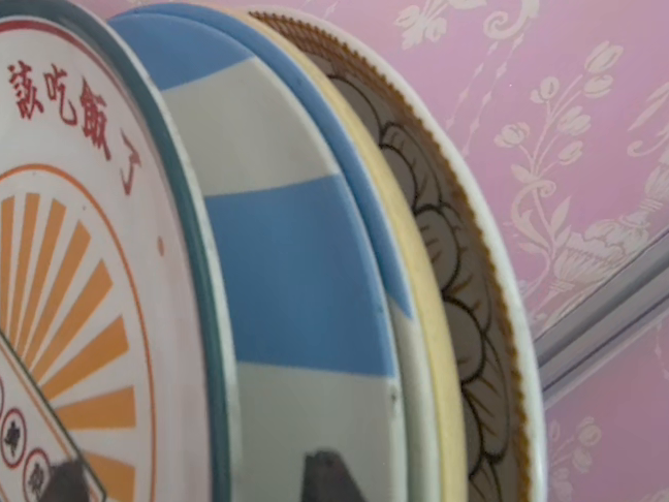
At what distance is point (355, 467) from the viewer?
13.5 cm

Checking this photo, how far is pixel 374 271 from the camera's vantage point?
0.444ft

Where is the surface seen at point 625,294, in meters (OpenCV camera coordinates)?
(0.239, 0.026, 0.682)

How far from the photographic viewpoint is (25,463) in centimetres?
17.6

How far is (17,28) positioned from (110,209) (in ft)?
0.183

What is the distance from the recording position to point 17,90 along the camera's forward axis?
16.5cm

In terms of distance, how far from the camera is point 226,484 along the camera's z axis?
111mm

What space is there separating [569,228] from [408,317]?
0.522 metres

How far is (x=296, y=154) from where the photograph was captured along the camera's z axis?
0.483ft

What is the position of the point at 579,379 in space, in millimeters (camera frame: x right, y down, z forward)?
(215, 100, 741)

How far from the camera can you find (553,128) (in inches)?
21.07

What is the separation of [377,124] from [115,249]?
6.7 centimetres

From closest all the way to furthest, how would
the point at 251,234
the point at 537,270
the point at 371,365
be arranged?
the point at 371,365, the point at 251,234, the point at 537,270

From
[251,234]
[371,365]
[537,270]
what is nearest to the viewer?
[371,365]

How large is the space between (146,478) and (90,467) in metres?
0.023

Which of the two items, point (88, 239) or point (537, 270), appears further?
point (537, 270)

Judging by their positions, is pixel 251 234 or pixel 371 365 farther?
pixel 251 234

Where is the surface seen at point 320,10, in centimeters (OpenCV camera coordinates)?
(-0.9, -13.7, 41.4)

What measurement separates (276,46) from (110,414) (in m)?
0.083

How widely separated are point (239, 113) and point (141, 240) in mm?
40

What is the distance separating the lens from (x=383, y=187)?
141 millimetres

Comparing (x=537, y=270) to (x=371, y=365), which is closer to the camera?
(x=371, y=365)

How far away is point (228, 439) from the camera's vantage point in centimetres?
11.1
